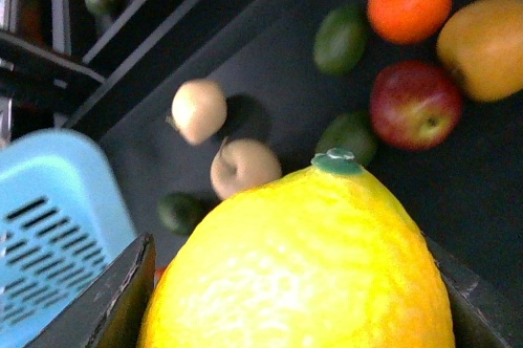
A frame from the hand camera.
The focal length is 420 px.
Does the green fruit located at (x=340, y=37) have a width below 3.4 cm? Write 1 for yes and 0 for no.
=> 0
If the robot picked up the red apple located at (x=415, y=102) and carried it over to the green fruit located at (x=340, y=37), would it move up or down in the image?
=> Up
Is the width of the red apple located at (x=415, y=102) shorter than 10 cm? Write 1 for yes and 0 for no.
=> 1
